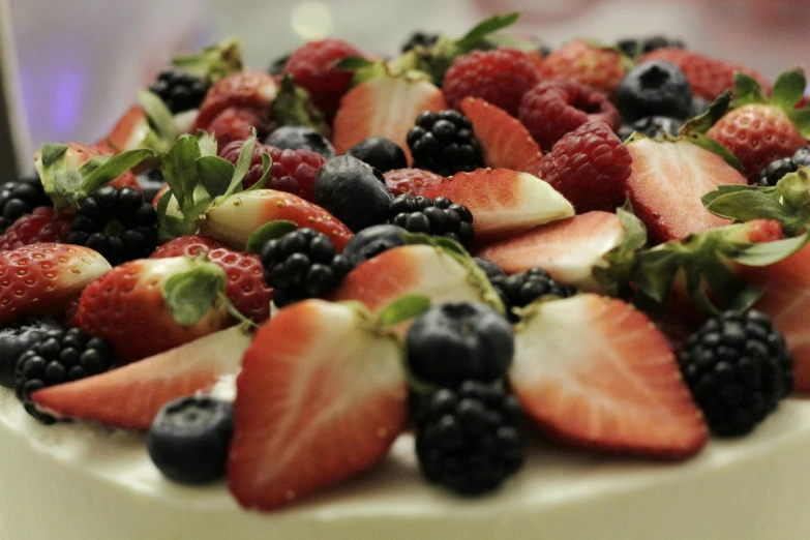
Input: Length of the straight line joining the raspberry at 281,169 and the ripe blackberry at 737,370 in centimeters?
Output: The distance is about 10.5cm.
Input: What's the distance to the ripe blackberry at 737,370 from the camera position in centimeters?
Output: Close to 23.4cm.
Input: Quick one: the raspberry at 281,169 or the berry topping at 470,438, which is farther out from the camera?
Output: The raspberry lies farther out.
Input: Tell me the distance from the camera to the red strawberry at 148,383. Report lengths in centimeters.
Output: The camera is 24.5cm from the red strawberry at 148,383.
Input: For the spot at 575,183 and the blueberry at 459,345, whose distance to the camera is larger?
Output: It's the spot at 575,183.
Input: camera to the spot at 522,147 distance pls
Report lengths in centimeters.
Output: 31.3cm, roughly.
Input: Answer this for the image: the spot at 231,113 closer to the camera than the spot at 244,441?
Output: No.
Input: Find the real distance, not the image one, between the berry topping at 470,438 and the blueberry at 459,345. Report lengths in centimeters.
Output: I'd say 1.5cm.
